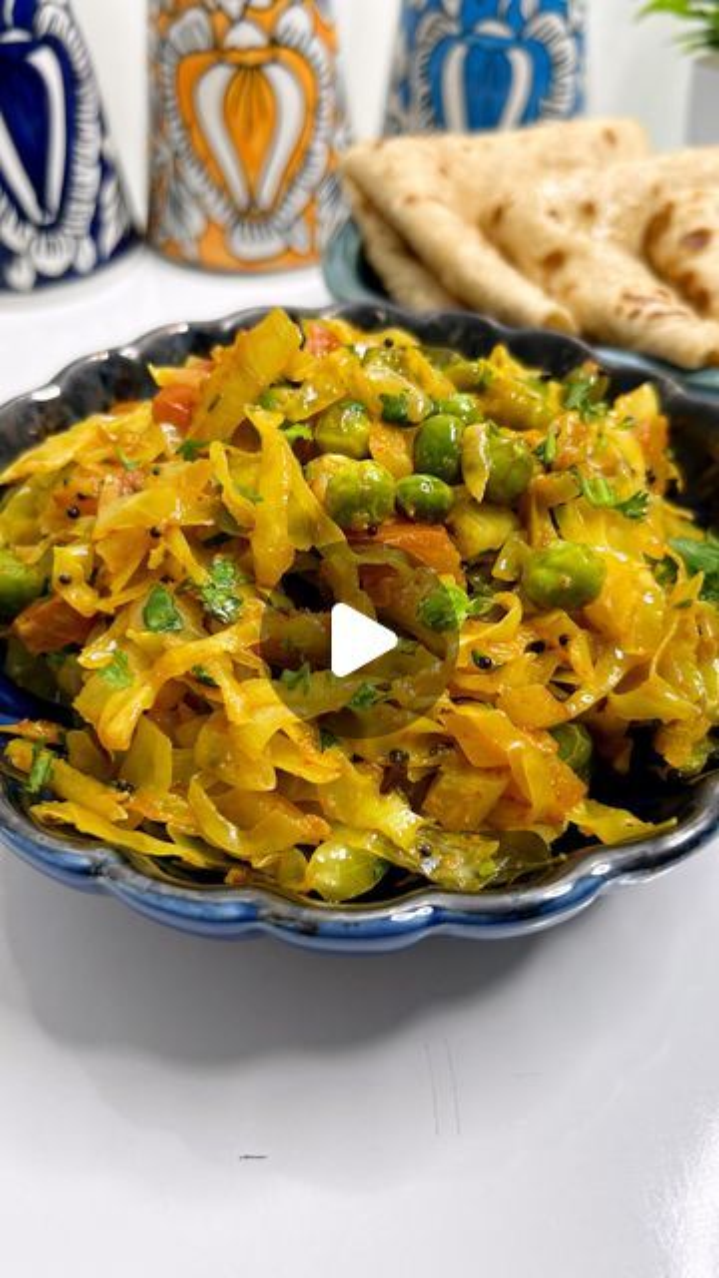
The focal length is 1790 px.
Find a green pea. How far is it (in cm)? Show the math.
Position in the image: (564, 576)
Endpoints: (522, 582), (606, 570)
Size in pixels = √((606 - 522)² + (582 - 570)²) = 85 px
Actual size ≈ 1.2 cm
Depth = focal length × actual size / size in pixels = 1790 × 1.2 / 85 = 25.3 cm
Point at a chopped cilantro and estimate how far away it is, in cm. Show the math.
Position in the image: (610, 496)
Endpoints: (574, 476), (646, 512)
Size in pixels = √((646 - 574)² + (512 - 476)²) = 80 px
Actual size ≈ 1.2 cm
Depth = focal length × actual size / size in pixels = 1790 × 1.2 / 80 = 26.9 cm
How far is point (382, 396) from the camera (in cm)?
28.0
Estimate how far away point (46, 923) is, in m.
0.272
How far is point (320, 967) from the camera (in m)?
0.265
